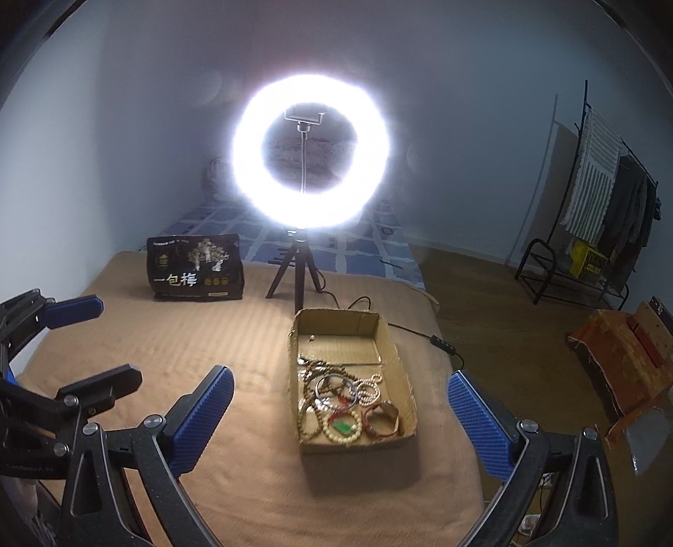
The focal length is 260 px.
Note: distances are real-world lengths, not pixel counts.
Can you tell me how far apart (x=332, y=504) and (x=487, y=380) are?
864 mm

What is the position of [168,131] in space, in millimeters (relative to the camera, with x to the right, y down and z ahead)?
(-674, -637, 710)

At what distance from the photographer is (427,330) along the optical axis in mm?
581

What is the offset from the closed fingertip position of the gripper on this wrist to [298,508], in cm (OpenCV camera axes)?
(-5.4, 24.7, 11.7)

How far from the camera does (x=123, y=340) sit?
40.3cm

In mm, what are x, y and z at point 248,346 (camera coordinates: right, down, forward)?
(-173, 105, 469)

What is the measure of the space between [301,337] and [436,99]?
1.668m

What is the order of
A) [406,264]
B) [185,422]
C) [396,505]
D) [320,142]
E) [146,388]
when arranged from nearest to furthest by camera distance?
[185,422] → [396,505] → [146,388] → [406,264] → [320,142]

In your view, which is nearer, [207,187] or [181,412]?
[181,412]

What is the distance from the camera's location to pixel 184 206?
99.8 centimetres

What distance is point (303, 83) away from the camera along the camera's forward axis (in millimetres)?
304

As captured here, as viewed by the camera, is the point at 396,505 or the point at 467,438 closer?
the point at 396,505

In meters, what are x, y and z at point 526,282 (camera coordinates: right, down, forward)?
(1.412, -0.076, 1.570)

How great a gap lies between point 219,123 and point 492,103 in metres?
1.735

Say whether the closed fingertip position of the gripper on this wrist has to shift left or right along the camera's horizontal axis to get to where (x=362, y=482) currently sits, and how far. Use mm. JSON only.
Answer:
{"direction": "right", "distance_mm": 33}

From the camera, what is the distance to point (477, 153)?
1.413 metres

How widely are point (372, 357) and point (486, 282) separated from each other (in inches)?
55.97

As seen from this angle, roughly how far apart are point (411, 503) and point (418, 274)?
2.203ft

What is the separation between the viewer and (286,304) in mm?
589

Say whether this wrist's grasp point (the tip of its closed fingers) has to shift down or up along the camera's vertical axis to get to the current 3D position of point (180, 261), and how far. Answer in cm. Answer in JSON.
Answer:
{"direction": "up", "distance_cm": 10.7}

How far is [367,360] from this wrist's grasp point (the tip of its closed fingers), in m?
0.358

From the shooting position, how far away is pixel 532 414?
2.368ft

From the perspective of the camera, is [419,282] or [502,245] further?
[502,245]

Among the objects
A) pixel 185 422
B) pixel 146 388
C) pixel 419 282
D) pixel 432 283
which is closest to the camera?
pixel 185 422

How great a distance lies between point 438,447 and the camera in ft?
1.118

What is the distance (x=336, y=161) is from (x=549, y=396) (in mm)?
1443

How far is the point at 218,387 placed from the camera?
0.093m
